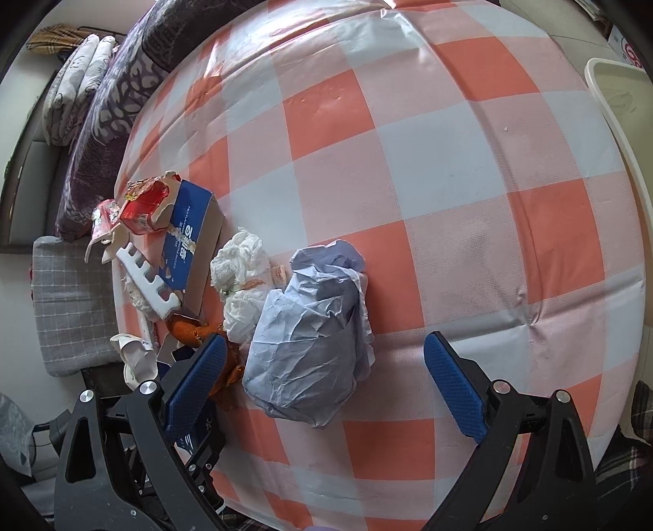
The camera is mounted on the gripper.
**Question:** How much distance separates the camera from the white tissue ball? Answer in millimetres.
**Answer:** Around 129 mm

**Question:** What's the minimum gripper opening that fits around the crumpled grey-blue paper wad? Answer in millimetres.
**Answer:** Around 51 mm

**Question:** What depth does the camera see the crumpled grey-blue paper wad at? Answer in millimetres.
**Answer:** Around 97 mm

